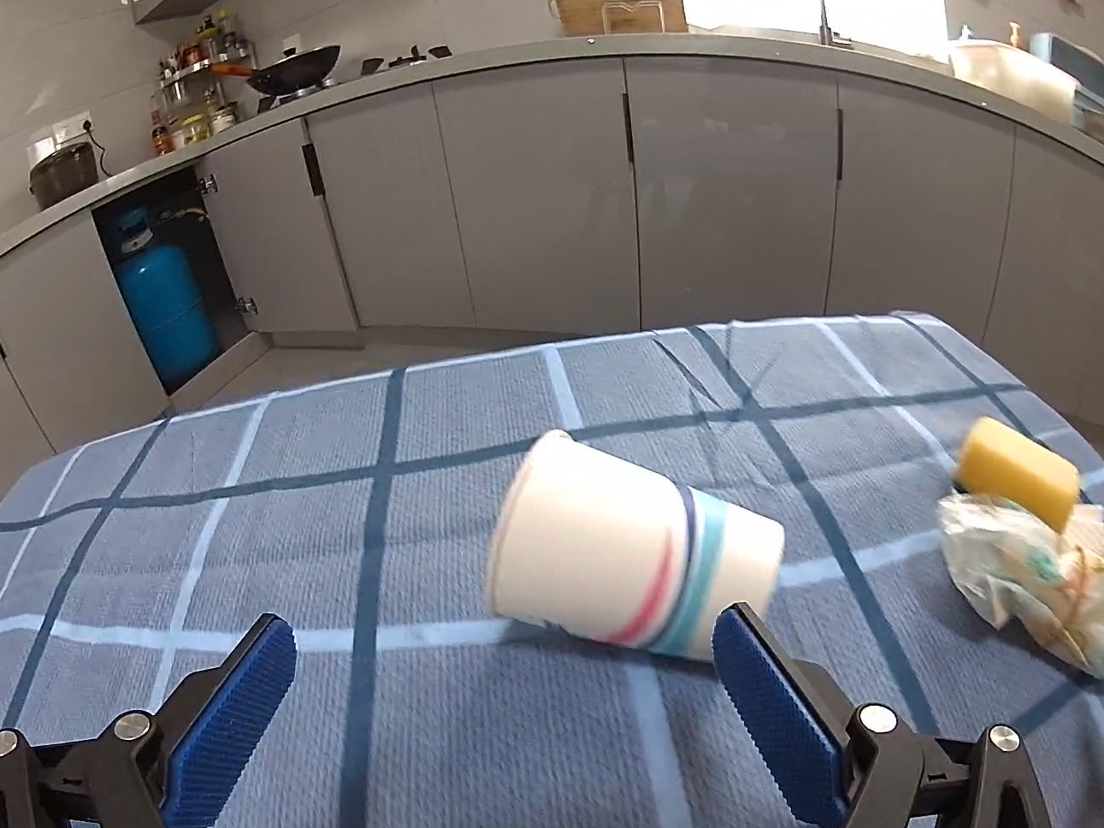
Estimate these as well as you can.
### If a tool must reach the blue gas cylinder at [156, 281] from the side facing the paper cup, is that right or left, from the camera's view?
right

### In 'from the camera, the paper cup is on the ___ of the blue gas cylinder at [156, 281]', which option is incorrect, right or left?
left

### For a loop over y counting up from 0 in top-left-origin pixel coordinates, which is reached first, the paper cup or the blue gas cylinder at [156, 281]?
the blue gas cylinder

### Is the claim 'the paper cup is nearer the camera than the blue gas cylinder at [156, 281]' false?
no

### Suppose a depth sensor's output is colored so far things are bright and near things are dark. Which of the paper cup or the blue gas cylinder at [156, 281] shows up darker?
the paper cup

